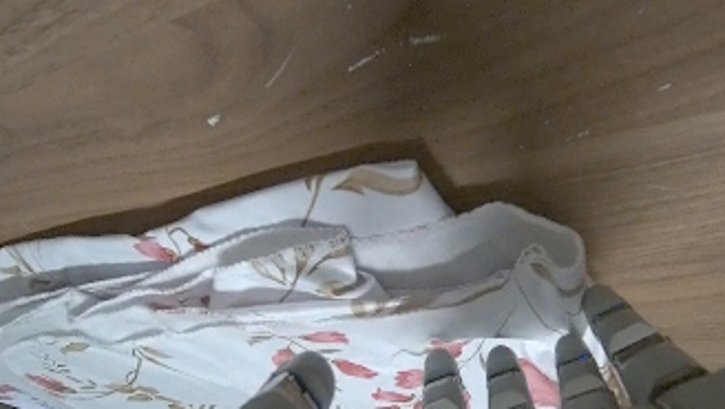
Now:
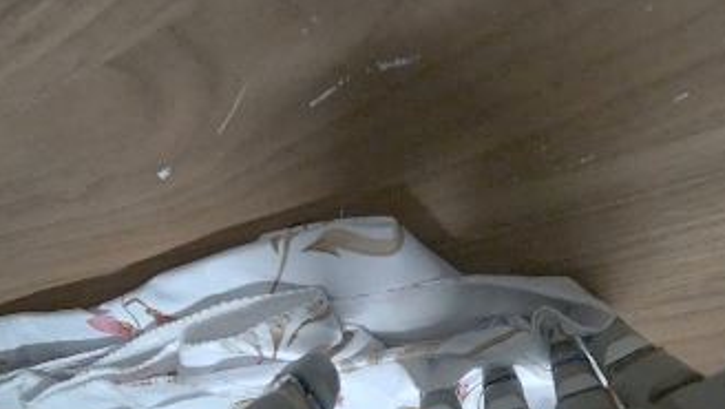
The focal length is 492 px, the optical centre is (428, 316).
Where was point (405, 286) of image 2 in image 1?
[416, 227]
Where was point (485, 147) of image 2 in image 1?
[496, 117]
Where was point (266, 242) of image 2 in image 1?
[300, 181]
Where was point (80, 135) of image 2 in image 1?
[143, 81]
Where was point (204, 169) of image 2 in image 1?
[249, 118]
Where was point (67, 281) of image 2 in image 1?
[114, 211]
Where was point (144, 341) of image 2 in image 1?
[184, 267]
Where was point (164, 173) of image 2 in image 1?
[213, 120]
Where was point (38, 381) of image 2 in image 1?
[84, 299]
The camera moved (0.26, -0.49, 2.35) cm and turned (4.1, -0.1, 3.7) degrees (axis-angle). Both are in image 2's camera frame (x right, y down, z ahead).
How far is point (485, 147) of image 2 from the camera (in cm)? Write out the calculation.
Match in image 1: (496, 117)
Lens distortion: small, but non-square pixels can throw off triangulation
Depth ≈ 12.4 cm
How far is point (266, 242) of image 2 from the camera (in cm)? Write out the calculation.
Match in image 1: (300, 181)
Lens distortion: small, but non-square pixels can throw off triangulation
Depth ≈ 14.7 cm
